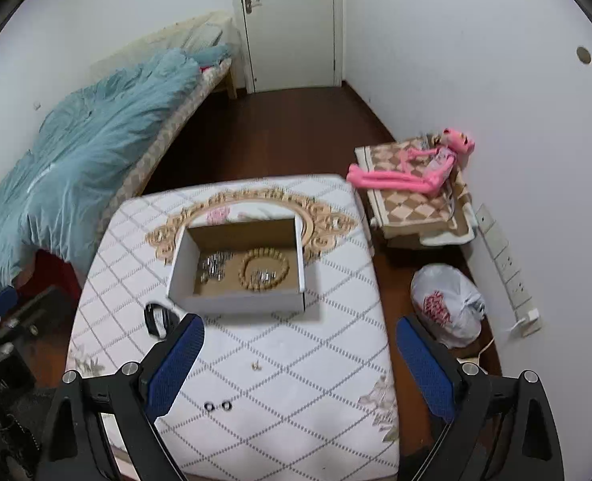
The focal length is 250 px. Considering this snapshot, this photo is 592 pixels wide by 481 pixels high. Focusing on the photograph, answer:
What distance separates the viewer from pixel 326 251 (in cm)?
39.7

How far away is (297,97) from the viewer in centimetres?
194.9

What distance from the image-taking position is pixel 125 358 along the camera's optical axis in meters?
0.293

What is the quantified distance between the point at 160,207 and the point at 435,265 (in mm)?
836

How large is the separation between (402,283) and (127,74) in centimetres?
218.7

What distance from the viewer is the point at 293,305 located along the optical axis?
0.314 m

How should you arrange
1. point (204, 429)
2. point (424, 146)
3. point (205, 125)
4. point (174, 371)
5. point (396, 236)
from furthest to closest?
1. point (205, 125)
2. point (424, 146)
3. point (396, 236)
4. point (204, 429)
5. point (174, 371)

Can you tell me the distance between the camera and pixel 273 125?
1.597 metres

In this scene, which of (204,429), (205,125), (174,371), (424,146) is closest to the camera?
(174,371)

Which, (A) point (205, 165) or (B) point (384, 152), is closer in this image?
(B) point (384, 152)

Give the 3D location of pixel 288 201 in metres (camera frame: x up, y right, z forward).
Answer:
(0.075, -0.015, 0.472)

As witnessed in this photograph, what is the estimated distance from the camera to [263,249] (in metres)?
0.396

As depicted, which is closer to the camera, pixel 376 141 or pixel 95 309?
pixel 95 309

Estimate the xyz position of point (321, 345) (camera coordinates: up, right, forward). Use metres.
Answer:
(-0.139, 0.033, 0.306)

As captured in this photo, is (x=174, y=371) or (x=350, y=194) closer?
(x=174, y=371)

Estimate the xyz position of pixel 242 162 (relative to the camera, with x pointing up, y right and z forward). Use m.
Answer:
(0.443, -0.301, 1.331)

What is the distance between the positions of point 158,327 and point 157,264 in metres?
0.124

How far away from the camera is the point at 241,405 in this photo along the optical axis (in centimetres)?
25.9

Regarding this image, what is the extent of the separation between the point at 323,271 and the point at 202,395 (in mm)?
257

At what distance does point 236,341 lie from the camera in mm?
314

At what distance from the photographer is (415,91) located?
2.987 feet

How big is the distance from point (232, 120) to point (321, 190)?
158.5 cm

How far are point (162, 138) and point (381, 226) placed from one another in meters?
0.829
